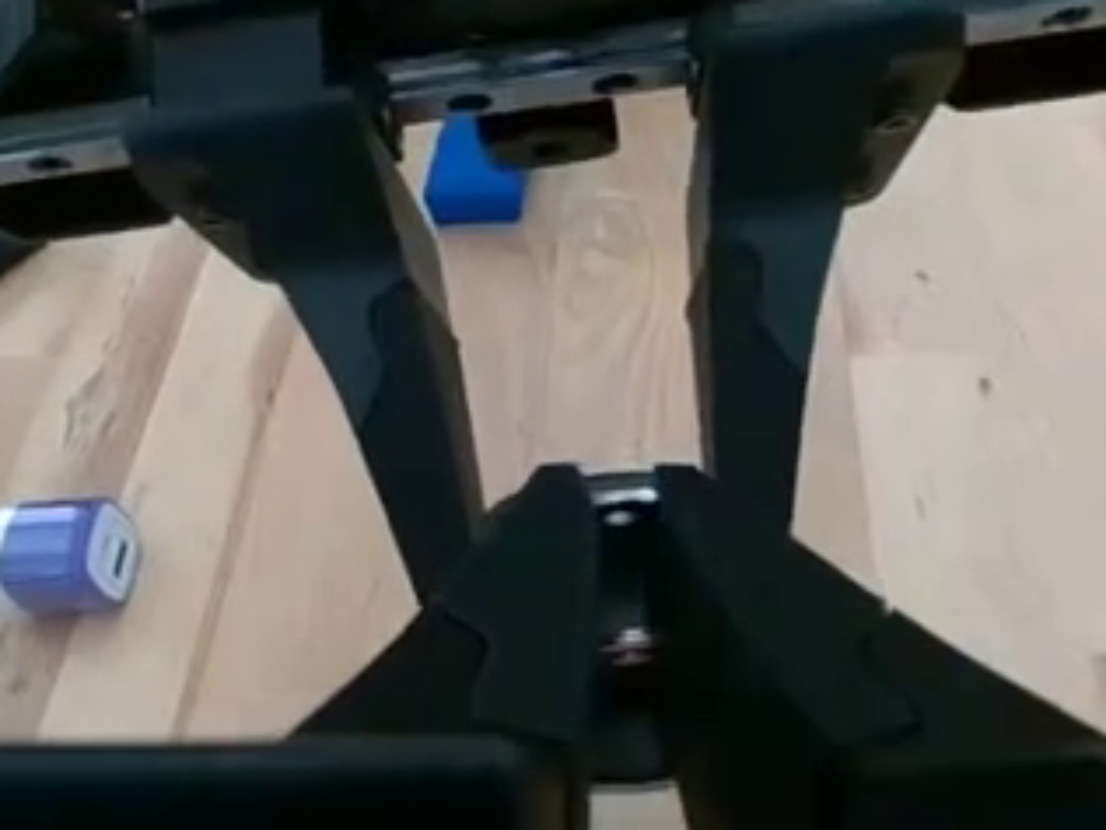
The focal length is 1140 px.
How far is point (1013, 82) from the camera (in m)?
0.174
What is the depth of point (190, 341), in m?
0.417
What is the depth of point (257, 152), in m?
0.135
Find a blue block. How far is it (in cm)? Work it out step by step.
Position in the image: (474, 201)
Endpoints: (428, 173), (523, 173)
Apparent span = 523 - 428 = 95 px
True span ≈ 3.6 cm
Depth = focal length × true span / apparent span = 1140 × 3.6 / 95 = 43.2 cm
